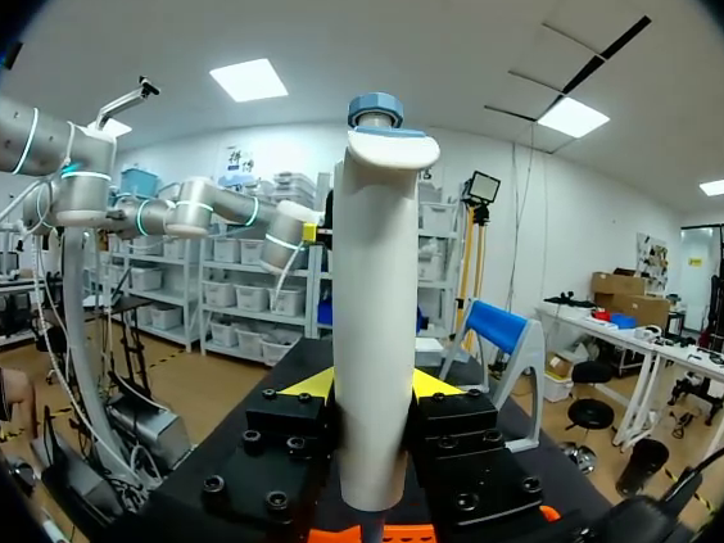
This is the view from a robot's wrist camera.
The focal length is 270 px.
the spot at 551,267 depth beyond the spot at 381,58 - 102cm.
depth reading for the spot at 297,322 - 227cm.
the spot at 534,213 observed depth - 260cm.
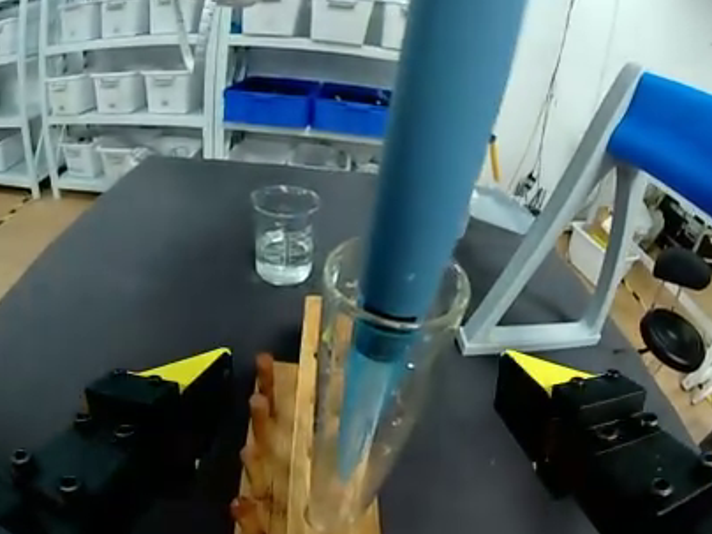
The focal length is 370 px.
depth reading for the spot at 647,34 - 173cm.
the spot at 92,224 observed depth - 39cm.
